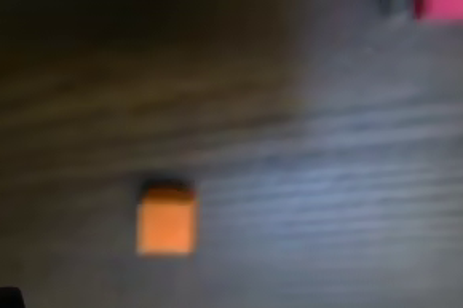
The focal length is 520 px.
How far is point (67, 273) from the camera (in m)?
0.281
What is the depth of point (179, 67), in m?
0.268
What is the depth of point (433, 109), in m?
0.281
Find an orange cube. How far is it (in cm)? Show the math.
Location: (168, 211)
Edge pixels: (166, 187), (166, 254)
Size in the image = 254 - 187 = 67 px
True size: about 3.5 cm
Distance = focal length * true size / size in the image = 520 * 3.5 / 67 = 27.2 cm
